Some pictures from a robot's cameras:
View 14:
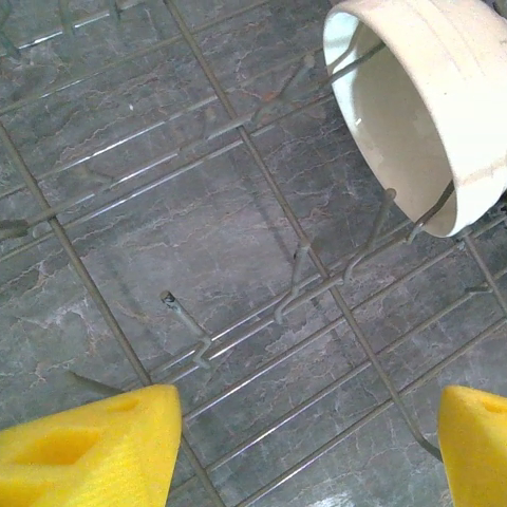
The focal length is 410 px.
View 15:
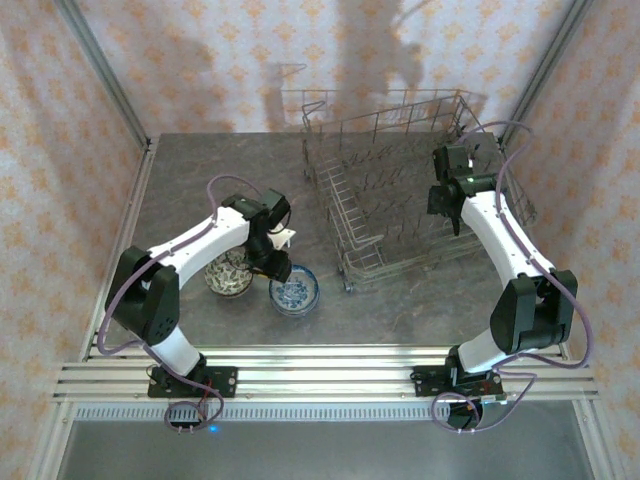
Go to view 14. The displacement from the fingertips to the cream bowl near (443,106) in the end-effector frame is 44 millimetres to the right, 56 millimetres up and 77 millimetres forward.
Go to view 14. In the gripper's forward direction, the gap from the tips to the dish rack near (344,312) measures 136 millimetres.
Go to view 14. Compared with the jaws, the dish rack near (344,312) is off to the right.
